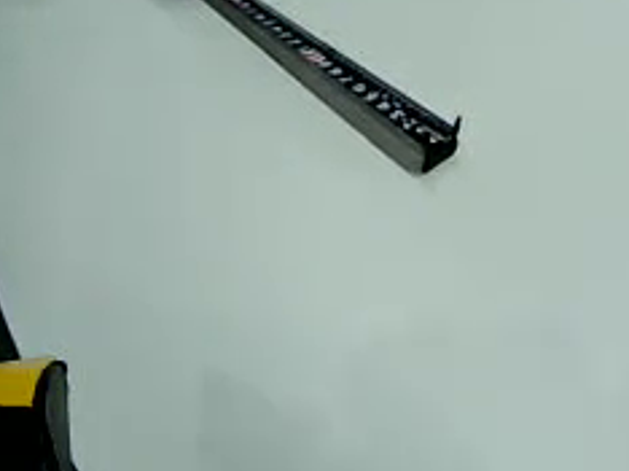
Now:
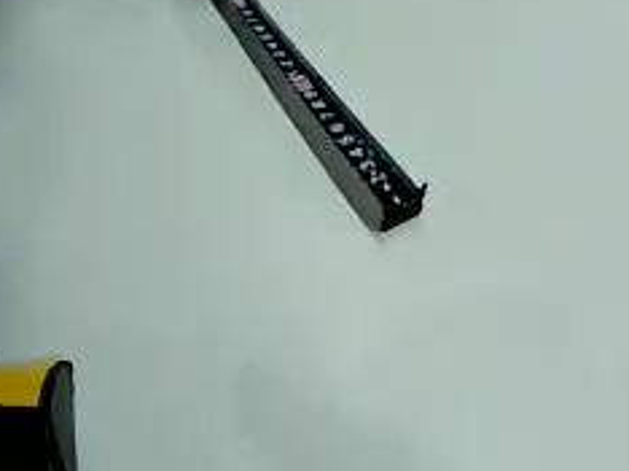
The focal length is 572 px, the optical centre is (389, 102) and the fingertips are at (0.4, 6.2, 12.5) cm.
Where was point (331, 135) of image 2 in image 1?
[355, 95]
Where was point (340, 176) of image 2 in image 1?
[369, 129]
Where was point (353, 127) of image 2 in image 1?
[374, 85]
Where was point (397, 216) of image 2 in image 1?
[437, 155]
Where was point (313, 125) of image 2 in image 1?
[332, 89]
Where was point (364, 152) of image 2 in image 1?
[390, 104]
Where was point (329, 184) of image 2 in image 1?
[358, 138]
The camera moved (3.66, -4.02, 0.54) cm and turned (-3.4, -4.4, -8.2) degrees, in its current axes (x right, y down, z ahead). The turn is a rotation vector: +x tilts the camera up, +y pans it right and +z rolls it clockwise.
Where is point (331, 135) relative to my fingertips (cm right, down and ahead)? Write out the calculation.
In image 1: (355, 95)
Lens distortion: small
Without the rotation = (355, 95) rotated by (3.4, 4.4, 8.2) degrees = (403, 59)
Disparity in y = 59 - 135 = -76 px
Pixels from centre = 59 - 102 = -43 px
Depth = (focal length × move down - pixels from centre × move ahead) / disparity = (572 × (-4.02) - (-43) × 0.54) / (-76) = (-2299.44 - (-23.22)) / (-76) = -2276.22 / (-76) = 30.0 cm
Right of the camera = (x - centre x) × depth / focal length = (331 - 389) × 30.0 / 572 = -3.0 cm
Down from the camera = (y - centre y) × depth / focal length = (135 - 102) × 30.0 / 572 = 1.7 cm
From the fingertips = (right, down, depth) - fingertips = (-3.0, 1.7, 30.0) - (0.4, 6.2, 12.5) = (-3.4, -4.5, 17.5) cm
Between the fingers? no
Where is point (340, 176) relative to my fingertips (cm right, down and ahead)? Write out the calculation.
In image 1: (369, 129)
Lens distortion: small
Without the rotation = (369, 129) rotated by (3.4, 4.4, 8.2) degrees = (412, 95)
Disparity in y = 95 - 176 = -81 px
Pixels from centre = 95 - 102 = -7 px
Depth = (focal length × move down - pixels from centre × move ahead) / disparity = (572 × (-4.02) - (-7) × 0.54) / (-81) = (-2299.44 - (-3.78)) / (-81) = -2295.66 / (-81) = 28.3 cm
Right of the camera = (x - centre x) × depth / focal length = (340 - 389) × 28.3 / 572 = -2.4 cm
Down from the camera = (y - centre y) × depth / focal length = (176 - 102) × 28.3 / 572 = 3.7 cm
From the fingertips = (right, down, depth) - fingertips = (-2.4, 3.7, 28.3) - (0.4, 6.2, 12.5) = (-2.8, -2.5, 15.8) cm
Between the fingers? no
